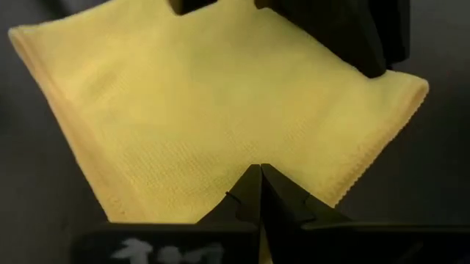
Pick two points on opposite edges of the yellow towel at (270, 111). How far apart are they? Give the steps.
Physical size ≈ 19.2 cm
Edges: (53, 111), (413, 111)
Size in the image = 413 - 53 = 360 px
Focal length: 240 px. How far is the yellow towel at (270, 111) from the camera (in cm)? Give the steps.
Depth = focal length · physical size / size in the image = 240 · 19.2 / 360 = 12.8 cm
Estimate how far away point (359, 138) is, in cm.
11.6
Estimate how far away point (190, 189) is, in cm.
11.4
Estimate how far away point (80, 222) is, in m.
0.109
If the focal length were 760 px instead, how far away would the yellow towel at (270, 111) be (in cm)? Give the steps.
Depth = focal length · physical size / size in the image = 760 · 19.2 / 360 = 40.5 cm
